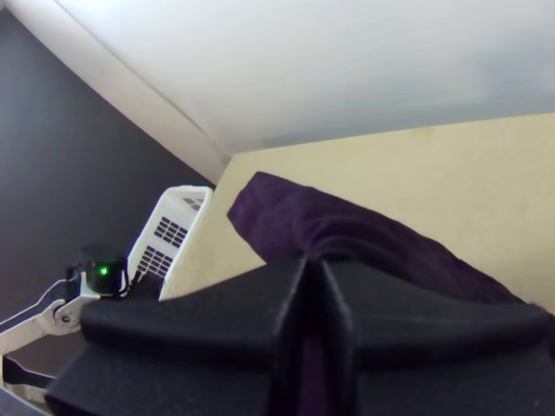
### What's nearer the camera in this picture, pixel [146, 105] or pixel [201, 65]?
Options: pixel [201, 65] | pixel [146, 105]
pixel [201, 65]

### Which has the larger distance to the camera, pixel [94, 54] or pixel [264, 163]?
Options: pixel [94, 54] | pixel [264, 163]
pixel [94, 54]

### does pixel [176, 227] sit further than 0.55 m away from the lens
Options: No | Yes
Yes

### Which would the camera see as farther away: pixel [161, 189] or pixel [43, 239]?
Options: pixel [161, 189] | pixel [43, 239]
pixel [161, 189]

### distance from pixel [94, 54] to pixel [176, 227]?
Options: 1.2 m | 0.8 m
0.8 m

